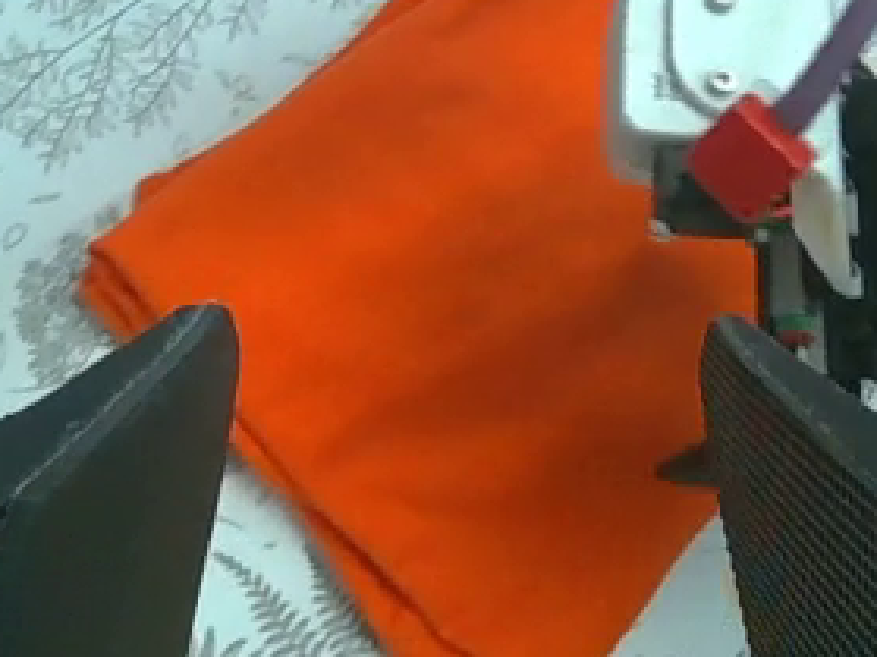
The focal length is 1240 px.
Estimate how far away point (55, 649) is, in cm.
9.1
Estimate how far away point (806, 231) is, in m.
0.26
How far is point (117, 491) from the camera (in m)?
0.10
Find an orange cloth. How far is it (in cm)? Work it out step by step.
Location: (469, 328)
Edges: (319, 72), (709, 516)
Span in pixels = sqrt((709 - 319)^2 + (516 - 72)^2) = 591 px
Actual span: about 20.0 cm
Distance from the camera = focal length * actual span / span in pixels = 1240 * 20.0 / 591 = 42.0 cm
